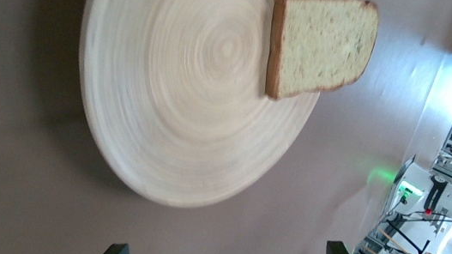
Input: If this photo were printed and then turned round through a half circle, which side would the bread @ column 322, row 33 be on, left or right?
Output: Left
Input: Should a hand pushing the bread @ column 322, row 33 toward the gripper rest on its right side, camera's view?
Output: Yes
